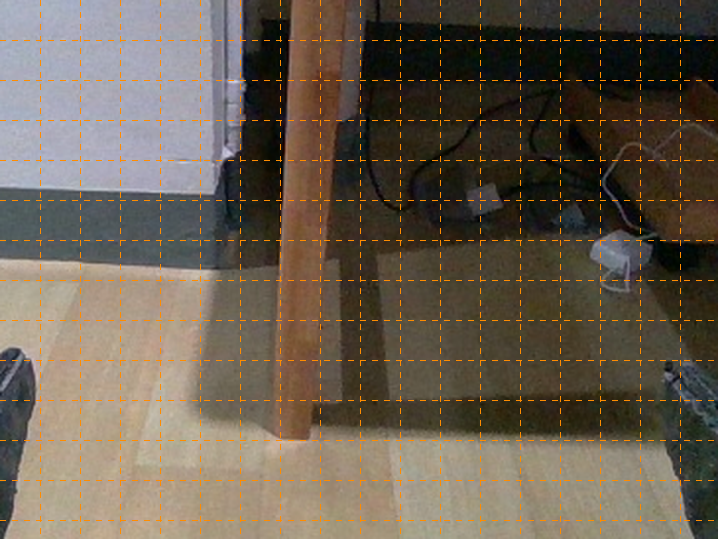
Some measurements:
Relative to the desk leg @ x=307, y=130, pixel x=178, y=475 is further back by 6 inches.
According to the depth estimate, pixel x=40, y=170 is 35 inches from the camera.
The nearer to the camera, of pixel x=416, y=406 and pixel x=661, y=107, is pixel x=416, y=406.
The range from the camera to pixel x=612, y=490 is 30 inches.
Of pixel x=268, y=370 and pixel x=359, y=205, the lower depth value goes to pixel x=268, y=370.
